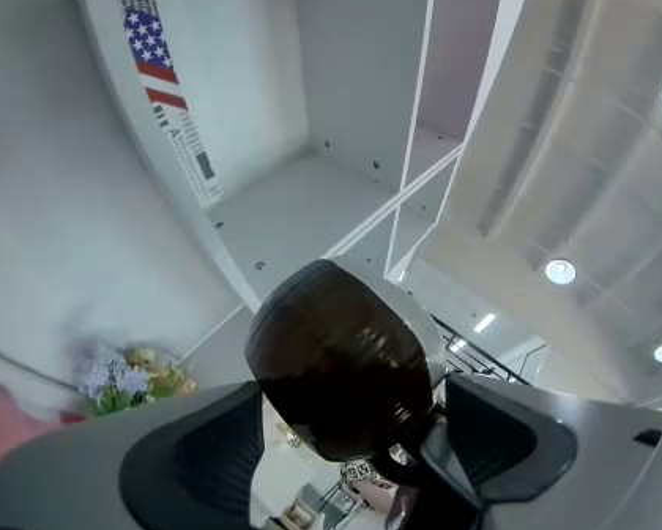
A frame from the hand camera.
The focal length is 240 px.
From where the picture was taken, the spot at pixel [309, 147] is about 0.513 m away.
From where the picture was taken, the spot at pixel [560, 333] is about 4.086 m away.
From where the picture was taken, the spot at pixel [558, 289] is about 4.134 m away.
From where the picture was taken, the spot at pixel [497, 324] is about 5.115 m away.
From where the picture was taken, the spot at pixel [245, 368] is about 0.542 m away.
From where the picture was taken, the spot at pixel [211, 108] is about 0.323 m away.
